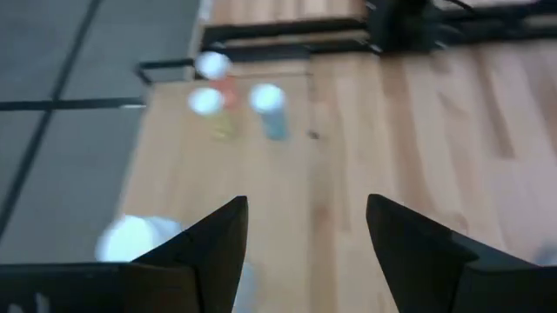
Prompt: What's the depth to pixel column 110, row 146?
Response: 152.4cm

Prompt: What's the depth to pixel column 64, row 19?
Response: 207.6cm

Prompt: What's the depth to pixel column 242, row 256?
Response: 9.5cm

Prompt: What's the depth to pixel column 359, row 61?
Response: 50.7cm

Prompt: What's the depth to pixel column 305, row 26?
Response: 53.5cm

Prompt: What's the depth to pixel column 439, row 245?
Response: 6.5cm

